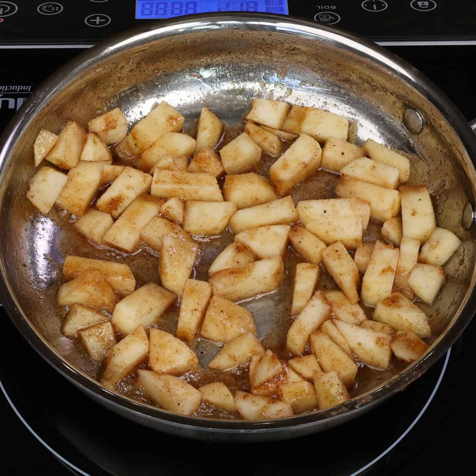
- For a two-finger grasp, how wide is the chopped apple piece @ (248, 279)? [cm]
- The chopped apple piece @ (248, 279): about 1.7 cm.
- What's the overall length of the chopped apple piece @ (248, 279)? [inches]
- 1.5 in.
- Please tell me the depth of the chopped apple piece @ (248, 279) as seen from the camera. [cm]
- Depth: 51.5 cm.
